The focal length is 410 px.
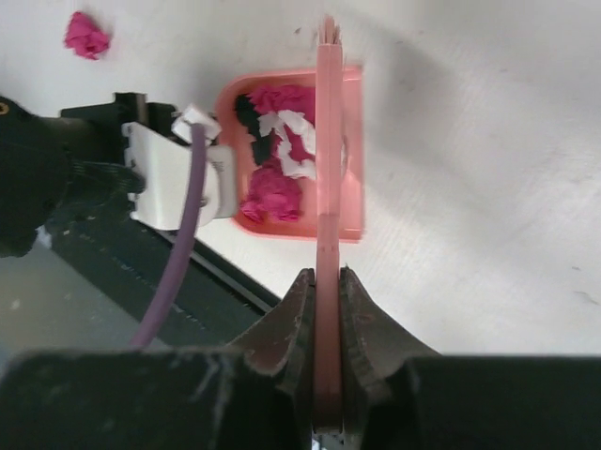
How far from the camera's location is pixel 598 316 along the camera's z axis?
284 mm

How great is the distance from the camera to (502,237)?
0.301m

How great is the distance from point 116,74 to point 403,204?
1.067ft

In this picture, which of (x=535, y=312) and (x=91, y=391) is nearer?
(x=91, y=391)

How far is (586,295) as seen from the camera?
284 mm

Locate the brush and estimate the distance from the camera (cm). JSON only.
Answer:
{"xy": [329, 141], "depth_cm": 12.4}

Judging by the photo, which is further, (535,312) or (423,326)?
(423,326)

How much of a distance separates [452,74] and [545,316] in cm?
19.9

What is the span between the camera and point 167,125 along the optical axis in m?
0.265

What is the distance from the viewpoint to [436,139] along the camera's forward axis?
0.999 ft

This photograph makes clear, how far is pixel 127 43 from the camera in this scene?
1.368ft

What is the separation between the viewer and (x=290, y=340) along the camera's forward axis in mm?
80

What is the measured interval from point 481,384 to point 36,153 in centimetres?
20.5

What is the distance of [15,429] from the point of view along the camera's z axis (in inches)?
1.23

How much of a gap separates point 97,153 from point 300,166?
16.3 cm

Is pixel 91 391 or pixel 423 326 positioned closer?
pixel 91 391

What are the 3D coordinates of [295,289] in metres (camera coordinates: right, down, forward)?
(-0.001, 0.018, 0.116)

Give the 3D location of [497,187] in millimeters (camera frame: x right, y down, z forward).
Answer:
(148, -28, 293)
